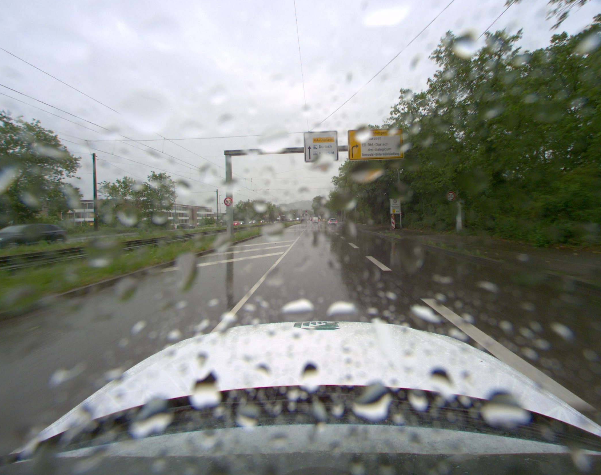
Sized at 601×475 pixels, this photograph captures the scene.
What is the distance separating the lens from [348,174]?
1829 cm

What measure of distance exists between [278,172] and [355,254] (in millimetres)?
7469

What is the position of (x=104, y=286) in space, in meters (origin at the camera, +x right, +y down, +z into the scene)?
(-4.48, 1.08, 6.67)

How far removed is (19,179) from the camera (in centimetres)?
3021

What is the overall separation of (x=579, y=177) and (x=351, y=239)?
11.4 m

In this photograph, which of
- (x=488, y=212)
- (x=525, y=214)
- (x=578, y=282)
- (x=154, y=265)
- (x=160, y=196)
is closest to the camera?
(x=578, y=282)

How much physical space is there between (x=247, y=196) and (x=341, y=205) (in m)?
6.50

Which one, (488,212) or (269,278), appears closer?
(269,278)

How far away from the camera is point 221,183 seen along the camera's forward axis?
18753 mm

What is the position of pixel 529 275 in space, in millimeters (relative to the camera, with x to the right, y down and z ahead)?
(6059, 995, 7156)

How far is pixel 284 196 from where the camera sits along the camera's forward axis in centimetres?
1879

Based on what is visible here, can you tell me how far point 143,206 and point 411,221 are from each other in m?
48.5

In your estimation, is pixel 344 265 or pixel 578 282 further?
pixel 344 265

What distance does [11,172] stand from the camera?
97.1 ft

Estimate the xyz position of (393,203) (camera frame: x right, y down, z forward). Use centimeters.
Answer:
(978, -357, 2852)

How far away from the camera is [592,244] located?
9.31 meters

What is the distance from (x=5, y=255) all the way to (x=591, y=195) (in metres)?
24.4

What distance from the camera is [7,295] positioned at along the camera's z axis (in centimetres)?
506

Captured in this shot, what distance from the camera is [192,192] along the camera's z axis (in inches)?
719

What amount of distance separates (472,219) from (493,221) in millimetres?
2863

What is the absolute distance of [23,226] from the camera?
33728 millimetres

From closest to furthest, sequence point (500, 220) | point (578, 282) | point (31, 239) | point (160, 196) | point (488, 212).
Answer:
point (578, 282) < point (500, 220) < point (488, 212) < point (31, 239) < point (160, 196)

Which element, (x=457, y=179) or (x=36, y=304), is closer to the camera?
(x=36, y=304)
